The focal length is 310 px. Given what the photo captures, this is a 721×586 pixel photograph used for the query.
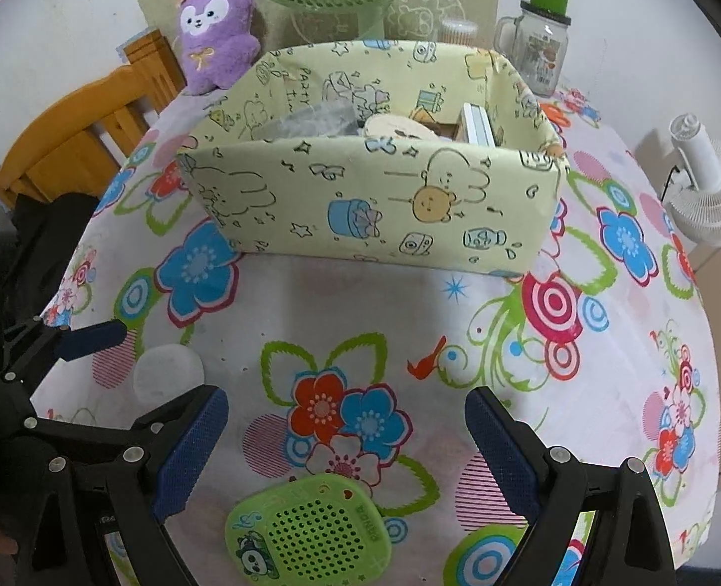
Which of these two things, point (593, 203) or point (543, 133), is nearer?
point (543, 133)

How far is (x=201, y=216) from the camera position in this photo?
0.783ft

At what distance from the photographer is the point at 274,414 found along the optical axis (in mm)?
163

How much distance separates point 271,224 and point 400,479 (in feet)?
0.53

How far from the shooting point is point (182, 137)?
1.036ft

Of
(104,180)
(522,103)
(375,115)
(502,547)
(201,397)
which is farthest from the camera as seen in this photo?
(104,180)

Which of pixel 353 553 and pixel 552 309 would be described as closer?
pixel 353 553

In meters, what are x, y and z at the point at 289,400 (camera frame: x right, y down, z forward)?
(-0.041, 0.062, 0.166)

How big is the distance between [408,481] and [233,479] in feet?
0.33

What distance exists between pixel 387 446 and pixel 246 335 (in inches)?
4.35

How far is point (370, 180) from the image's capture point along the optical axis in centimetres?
13.2

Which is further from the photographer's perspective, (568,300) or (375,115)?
(375,115)

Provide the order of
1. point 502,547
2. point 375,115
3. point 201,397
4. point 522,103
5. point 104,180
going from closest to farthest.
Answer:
point 201,397 < point 502,547 < point 522,103 < point 375,115 < point 104,180

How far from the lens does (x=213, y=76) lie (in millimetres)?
342

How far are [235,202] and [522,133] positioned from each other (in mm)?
172

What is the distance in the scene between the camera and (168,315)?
19.7 cm

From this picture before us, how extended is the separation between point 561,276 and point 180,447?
0.24m

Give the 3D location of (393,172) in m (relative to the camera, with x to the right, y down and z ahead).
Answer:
(0.014, -0.052, 0.125)

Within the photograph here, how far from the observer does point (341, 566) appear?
0.11 m

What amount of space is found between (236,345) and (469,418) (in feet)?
0.48

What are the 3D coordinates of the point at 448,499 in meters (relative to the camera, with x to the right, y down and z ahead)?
(0.049, 0.112, 0.135)

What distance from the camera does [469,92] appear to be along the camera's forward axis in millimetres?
205

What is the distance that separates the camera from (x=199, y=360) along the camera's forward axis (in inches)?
6.90
